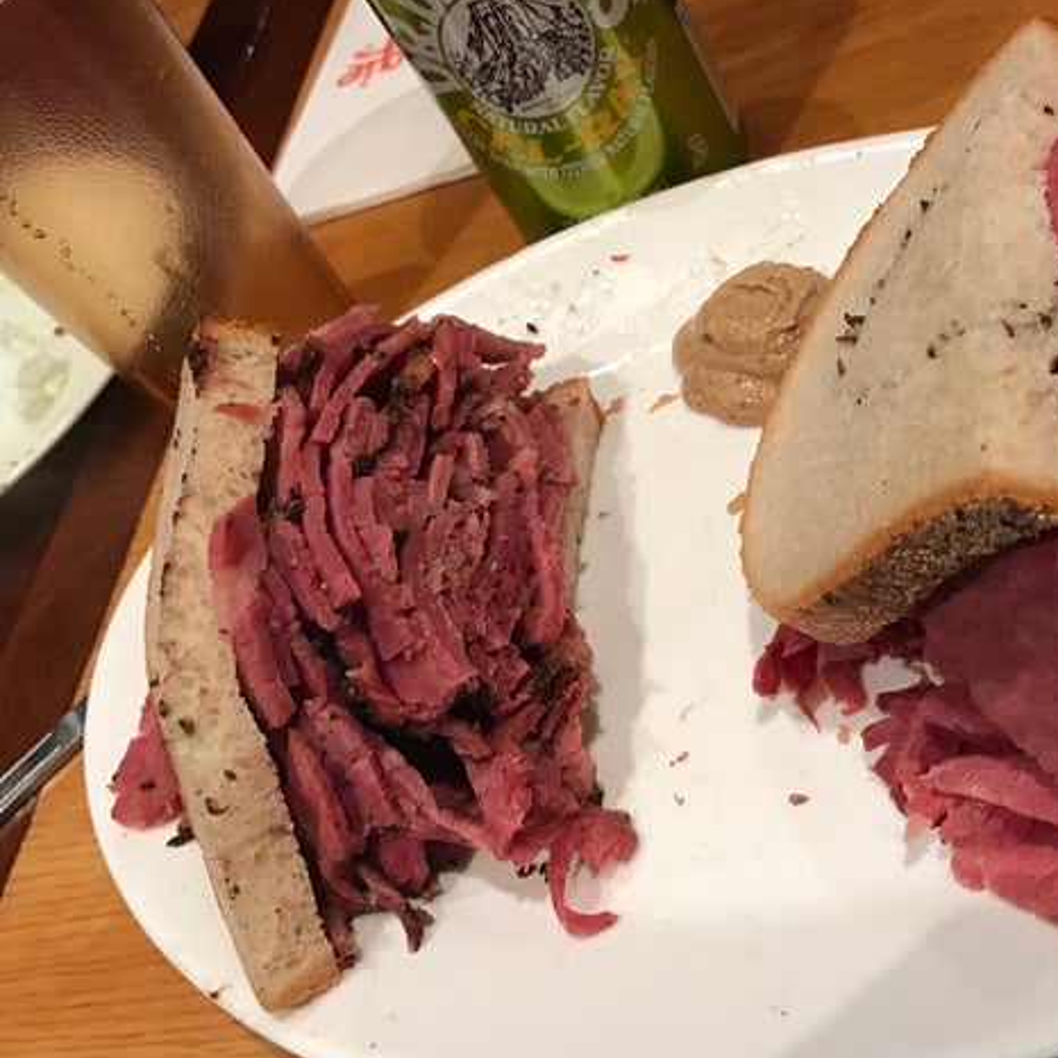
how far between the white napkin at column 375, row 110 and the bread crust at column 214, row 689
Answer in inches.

approx 10.5 inches

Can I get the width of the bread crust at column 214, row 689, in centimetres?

It's about 1.5 centimetres across.

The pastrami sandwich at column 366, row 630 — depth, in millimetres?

That's 418 millimetres.

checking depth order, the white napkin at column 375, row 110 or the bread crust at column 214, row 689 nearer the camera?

Going with the bread crust.

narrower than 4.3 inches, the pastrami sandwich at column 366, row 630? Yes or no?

yes

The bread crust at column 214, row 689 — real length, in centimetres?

About 12.4 centimetres.

